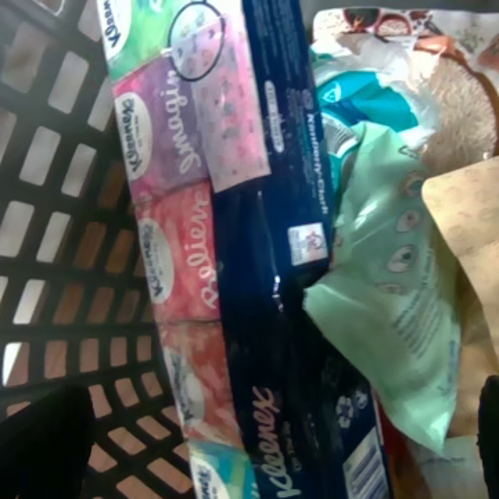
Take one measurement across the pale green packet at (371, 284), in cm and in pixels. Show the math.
Real size ≈ 4.7 cm
Endpoints: (318, 281), (453, 290)
Apparent size = sqrt((453 - 318)^2 + (290 - 281)^2) = 135 px
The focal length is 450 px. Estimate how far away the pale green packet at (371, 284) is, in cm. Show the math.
Depth = focal length * real size / apparent size = 450 * 4.7 / 135 = 15.7 cm
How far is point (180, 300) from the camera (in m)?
0.170
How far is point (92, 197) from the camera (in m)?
0.230
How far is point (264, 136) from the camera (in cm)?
15.2
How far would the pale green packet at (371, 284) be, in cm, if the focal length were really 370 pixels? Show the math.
Depth = focal length * real size / apparent size = 370 * 4.7 / 135 = 12.9 cm
